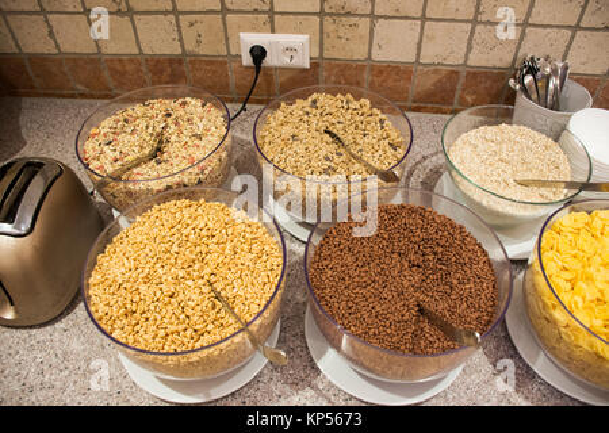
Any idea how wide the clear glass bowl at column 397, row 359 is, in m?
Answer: Approximately 0.267 metres.
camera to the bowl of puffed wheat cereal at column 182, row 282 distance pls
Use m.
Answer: 0.910 metres.
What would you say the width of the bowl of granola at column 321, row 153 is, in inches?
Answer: roughly 10.4 inches
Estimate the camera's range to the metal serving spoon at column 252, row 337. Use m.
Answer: 0.855 metres from the camera.
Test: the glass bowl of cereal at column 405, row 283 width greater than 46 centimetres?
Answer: No.
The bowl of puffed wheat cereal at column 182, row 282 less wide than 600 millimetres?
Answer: Yes.
